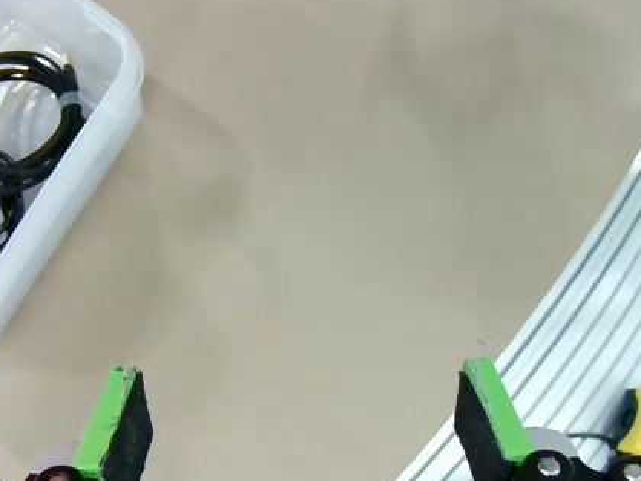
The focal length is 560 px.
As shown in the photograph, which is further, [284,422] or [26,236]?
[284,422]

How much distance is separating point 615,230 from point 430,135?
328 mm

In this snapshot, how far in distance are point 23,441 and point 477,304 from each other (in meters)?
0.412

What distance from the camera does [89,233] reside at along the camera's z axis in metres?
0.434

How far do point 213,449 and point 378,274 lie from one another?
7.79 inches

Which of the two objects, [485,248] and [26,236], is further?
[485,248]

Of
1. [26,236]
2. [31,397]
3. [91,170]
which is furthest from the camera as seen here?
[31,397]

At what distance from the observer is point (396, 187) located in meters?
0.458

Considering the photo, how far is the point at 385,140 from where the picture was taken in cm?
46.0

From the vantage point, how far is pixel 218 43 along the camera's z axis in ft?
1.490

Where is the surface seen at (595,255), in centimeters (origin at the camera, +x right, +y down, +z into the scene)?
(33.5, 1.9, 62.2)

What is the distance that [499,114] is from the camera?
18.54 inches

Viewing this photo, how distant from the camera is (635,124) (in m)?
0.484

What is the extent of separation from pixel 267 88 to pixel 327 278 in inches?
6.55

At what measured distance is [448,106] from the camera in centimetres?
46.7

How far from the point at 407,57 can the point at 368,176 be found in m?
0.115

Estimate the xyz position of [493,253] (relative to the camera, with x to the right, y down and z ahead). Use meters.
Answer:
(0.148, 0.011, 0.462)

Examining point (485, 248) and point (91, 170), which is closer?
point (91, 170)

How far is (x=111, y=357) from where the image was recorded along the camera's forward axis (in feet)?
1.406

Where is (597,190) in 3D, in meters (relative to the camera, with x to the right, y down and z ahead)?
(0.259, -0.046, 0.475)

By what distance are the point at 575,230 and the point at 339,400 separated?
25.9cm

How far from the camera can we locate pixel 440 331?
1.487 feet

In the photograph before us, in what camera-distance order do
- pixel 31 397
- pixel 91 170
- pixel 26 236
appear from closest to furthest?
1. pixel 26 236
2. pixel 91 170
3. pixel 31 397
